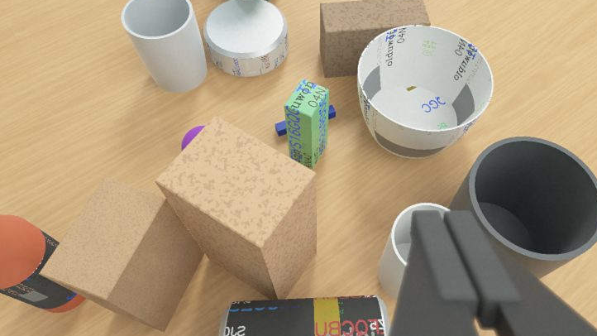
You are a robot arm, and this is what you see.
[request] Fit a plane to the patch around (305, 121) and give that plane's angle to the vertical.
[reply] 0°.
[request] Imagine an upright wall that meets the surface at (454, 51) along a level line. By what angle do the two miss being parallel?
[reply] 7°.
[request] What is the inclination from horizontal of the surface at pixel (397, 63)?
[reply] 76°.
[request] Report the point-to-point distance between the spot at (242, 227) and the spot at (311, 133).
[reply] 145 mm.
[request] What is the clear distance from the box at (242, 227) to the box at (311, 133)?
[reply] 63 mm.
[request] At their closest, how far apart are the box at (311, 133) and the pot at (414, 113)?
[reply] 30 mm.
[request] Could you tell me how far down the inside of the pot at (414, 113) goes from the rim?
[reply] 68 mm.
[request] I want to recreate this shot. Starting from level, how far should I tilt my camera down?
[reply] 61°.
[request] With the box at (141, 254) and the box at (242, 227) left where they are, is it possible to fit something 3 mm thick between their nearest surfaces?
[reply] Yes.
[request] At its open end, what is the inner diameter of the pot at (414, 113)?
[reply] 115 mm.
